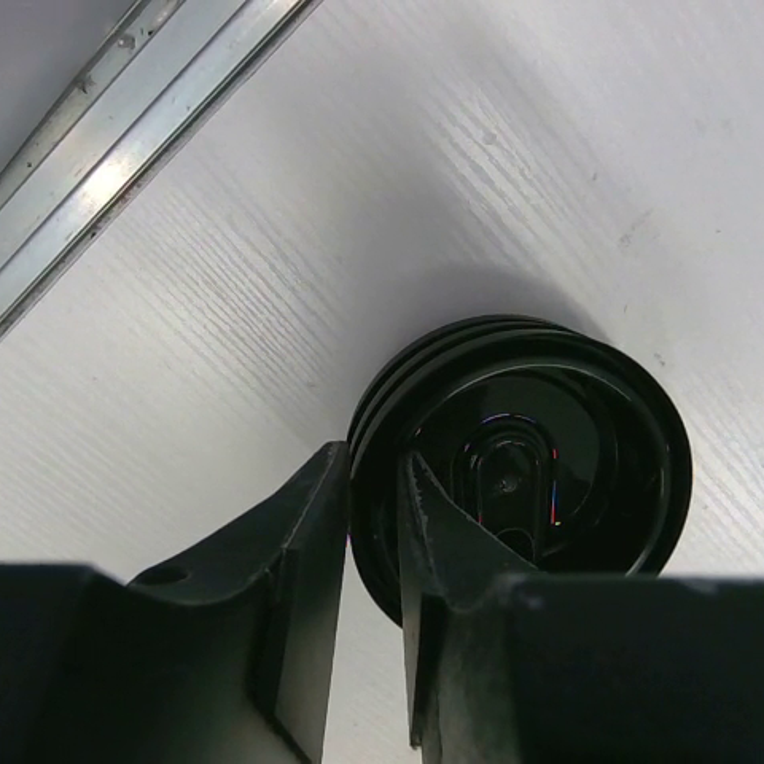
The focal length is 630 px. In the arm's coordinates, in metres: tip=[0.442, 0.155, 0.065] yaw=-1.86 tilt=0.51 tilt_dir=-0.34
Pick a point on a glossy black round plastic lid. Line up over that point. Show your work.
Glossy black round plastic lid: at (543, 430)
Spot straight below the gripper: (372, 458)
Error right in the picture ≈ 0.043 m
Error up in the picture ≈ 0.003 m
Picture right, in the arm's axes = (cos(yaw), sin(yaw)) = (cos(-1.86), sin(-1.86)) = (-0.285, -0.958)
Picture up, in the arm's axes = (-sin(yaw), cos(yaw)) = (0.958, -0.285)
Move = error right × picture right + error up × picture up = 0.043 × (-0.285, -0.958) + 0.003 × (0.958, -0.285) = (-0.009, -0.042) m
New position = tip + move = (0.442, 0.155) + (-0.009, -0.042) = (0.433, 0.113) m
Length of the move = √((-0.009)² + (-0.042)²) = 0.043 m
Lined up before the move (within 0.02 m)? 0.043 ≥ 0.02, so no
